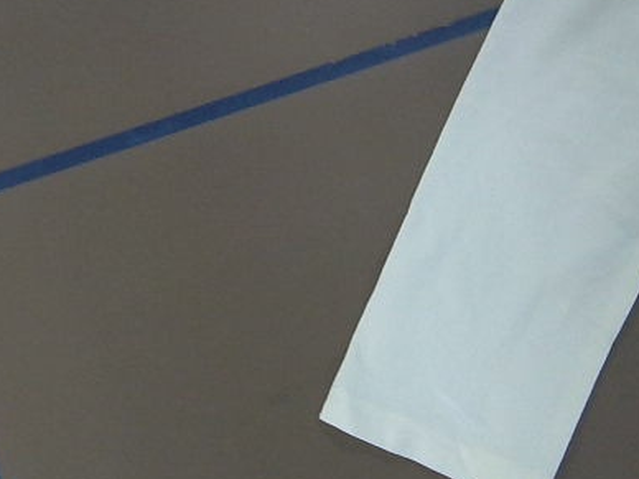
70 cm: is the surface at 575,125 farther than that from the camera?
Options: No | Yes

No

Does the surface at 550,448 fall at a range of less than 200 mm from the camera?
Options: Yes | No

No

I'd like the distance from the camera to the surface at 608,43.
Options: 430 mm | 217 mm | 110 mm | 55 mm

430 mm

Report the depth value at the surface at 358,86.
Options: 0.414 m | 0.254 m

0.414 m

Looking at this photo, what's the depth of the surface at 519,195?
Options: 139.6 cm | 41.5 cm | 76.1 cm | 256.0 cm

41.5 cm

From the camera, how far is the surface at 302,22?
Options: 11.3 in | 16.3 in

16.3 in

